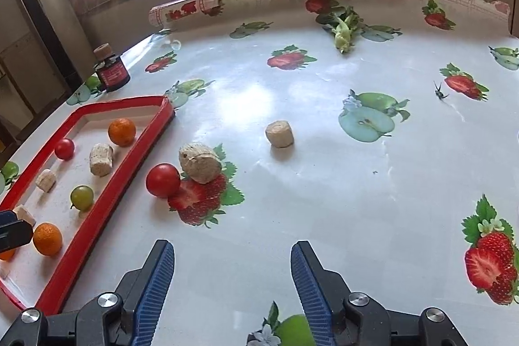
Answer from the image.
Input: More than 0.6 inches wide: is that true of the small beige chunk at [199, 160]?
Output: Yep.
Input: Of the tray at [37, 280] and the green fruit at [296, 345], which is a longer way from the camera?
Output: tray
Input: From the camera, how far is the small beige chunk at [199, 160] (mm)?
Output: 243
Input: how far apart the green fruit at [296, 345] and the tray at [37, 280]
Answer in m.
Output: 0.262
